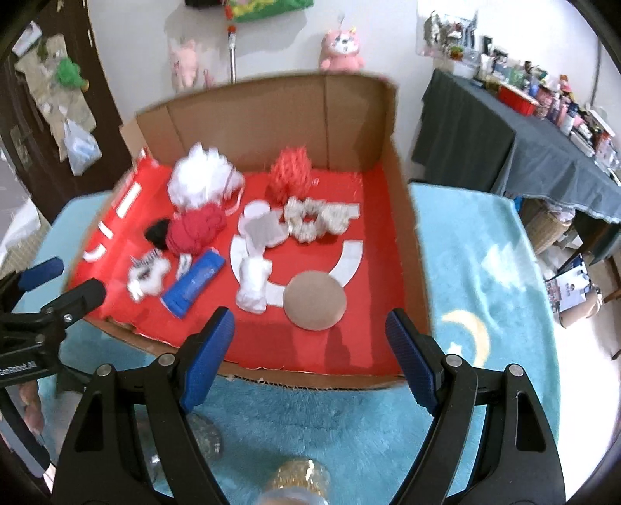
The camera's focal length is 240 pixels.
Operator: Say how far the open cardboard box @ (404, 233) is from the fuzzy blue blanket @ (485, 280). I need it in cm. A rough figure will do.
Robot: About 12 centimeters
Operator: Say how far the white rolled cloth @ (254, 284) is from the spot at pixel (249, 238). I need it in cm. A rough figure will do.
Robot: About 6 centimeters
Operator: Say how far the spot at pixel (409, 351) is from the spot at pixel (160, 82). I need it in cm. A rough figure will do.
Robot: About 153 centimeters
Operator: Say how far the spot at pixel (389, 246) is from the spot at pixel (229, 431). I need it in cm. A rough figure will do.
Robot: About 22 centimeters
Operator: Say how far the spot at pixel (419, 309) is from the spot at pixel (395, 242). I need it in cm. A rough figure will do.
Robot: About 8 centimeters
